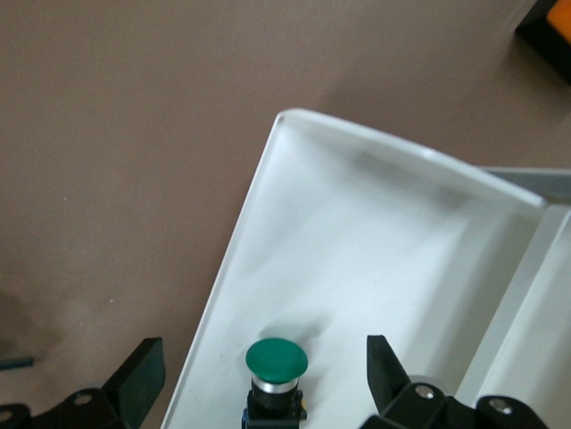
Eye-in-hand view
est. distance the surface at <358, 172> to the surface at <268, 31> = 14.4 cm
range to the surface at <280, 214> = 21.5 cm
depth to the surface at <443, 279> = 22.8 cm
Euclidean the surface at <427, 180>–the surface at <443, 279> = 6.7 cm
